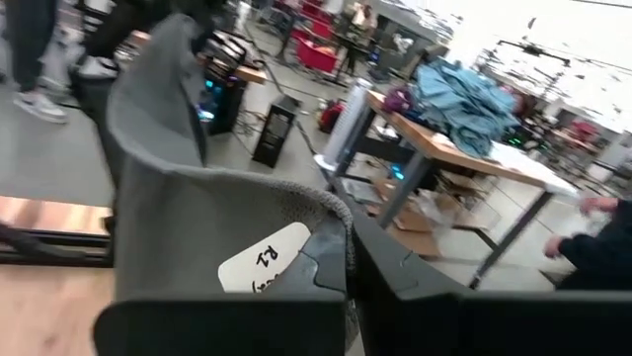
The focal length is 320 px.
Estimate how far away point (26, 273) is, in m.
0.582
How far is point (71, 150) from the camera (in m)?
2.123
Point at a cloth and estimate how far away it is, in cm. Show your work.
Location: (468, 107)
Endpoints: (417, 75), (502, 133)
Apparent span = sqrt((502 - 417)^2 + (133 - 75)^2) = 103 px
Actual span ≈ 55.7 cm
Distance from the camera = focal length * actual span / apparent span = 320 * 55.7 / 103 = 173.0 cm
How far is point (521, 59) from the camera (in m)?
3.973
